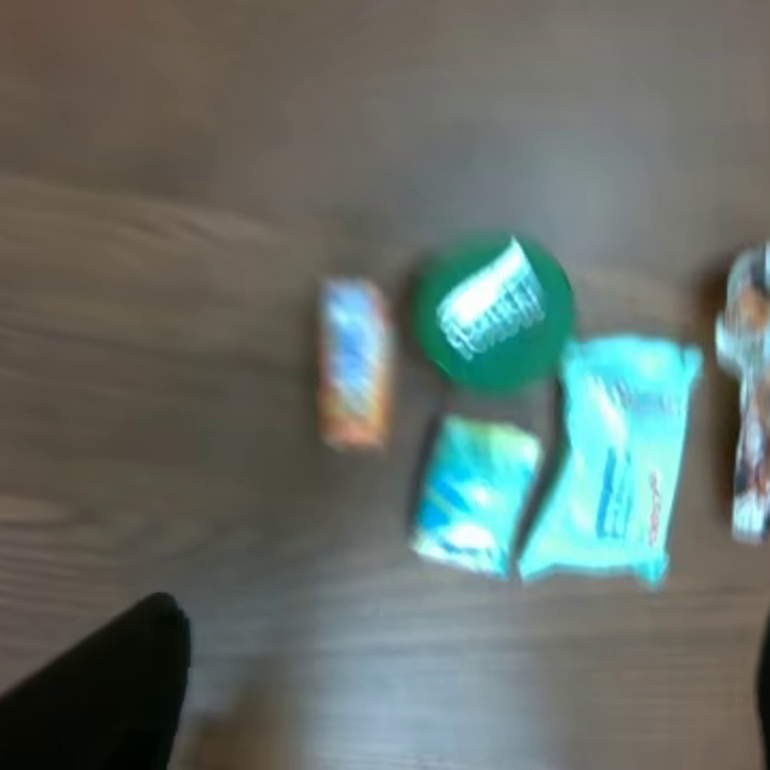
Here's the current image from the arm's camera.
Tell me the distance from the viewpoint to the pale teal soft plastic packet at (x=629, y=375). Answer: 35.6 centimeters
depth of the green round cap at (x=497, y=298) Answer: 27.7 centimeters
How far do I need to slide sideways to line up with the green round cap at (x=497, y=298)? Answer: 1.7 centimeters to the right
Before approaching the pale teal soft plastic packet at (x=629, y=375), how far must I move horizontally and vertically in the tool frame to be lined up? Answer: 9.0 centimeters to the right, 7.9 centimeters down
